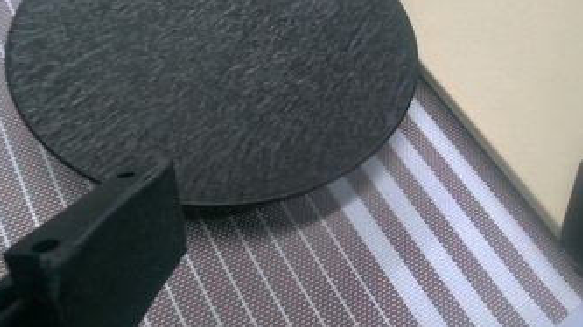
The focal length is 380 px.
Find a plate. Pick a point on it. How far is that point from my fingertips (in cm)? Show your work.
Where the fingertips would meet: at (365, 191), depth ≈ 10.8 cm
Plate: at (214, 88), depth ≈ 20.1 cm
Ahead = object depth − fingertip depth = 20.1 − 10.8 = 9.3 cm
Right of the fingertips ≈ -7.6 cm
Down from the fingertips ≈ -5.9 cm
Straight-line distance = √(ahead² + right² + down²) = √(9.3² + (-7.6)² + (-5.9)²) = 13.4 cm
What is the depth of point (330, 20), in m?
0.231
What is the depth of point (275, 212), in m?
0.188
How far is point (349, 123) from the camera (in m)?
0.194
